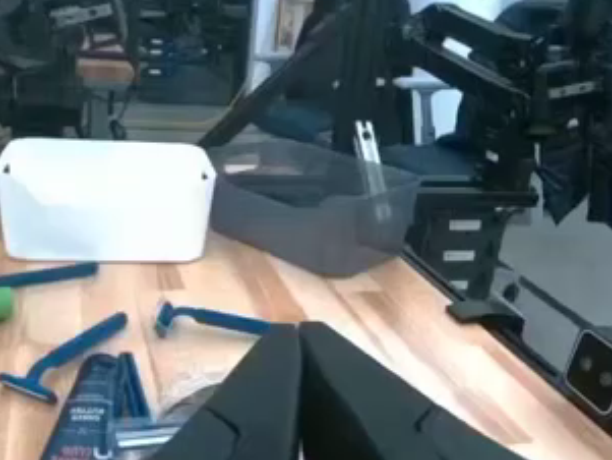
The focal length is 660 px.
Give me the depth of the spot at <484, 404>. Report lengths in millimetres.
444 millimetres
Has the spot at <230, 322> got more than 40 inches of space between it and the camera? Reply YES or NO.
NO
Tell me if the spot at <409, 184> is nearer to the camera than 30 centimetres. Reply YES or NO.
NO
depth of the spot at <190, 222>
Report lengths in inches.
23.5 inches
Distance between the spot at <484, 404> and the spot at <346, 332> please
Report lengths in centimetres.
11.6 centimetres
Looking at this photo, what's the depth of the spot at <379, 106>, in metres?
0.814 metres
